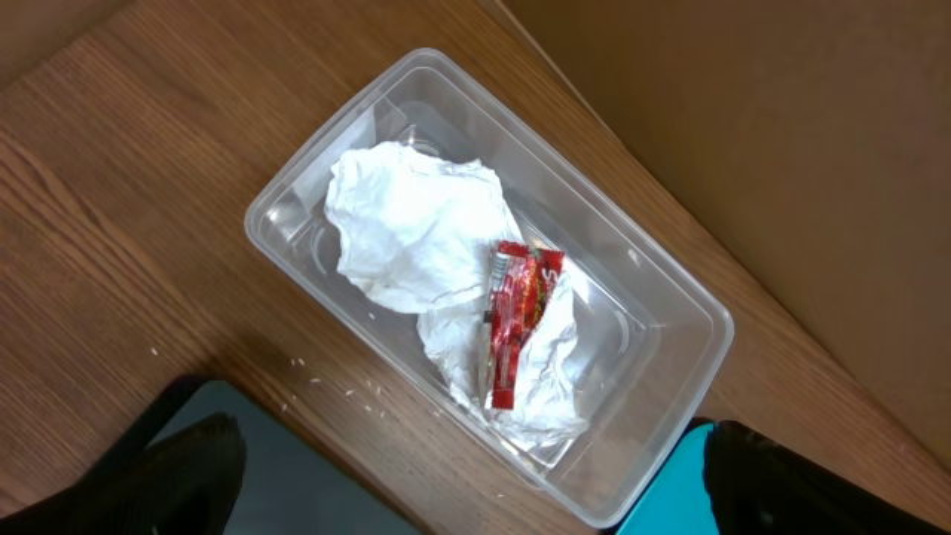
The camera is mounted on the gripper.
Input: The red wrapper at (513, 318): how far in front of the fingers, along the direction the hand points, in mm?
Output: ~260 mm
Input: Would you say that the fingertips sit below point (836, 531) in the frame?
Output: No
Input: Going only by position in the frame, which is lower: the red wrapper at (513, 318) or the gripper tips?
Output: The gripper tips
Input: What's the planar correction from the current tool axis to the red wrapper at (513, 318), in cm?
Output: Right: 2.9 cm and down: 13.5 cm
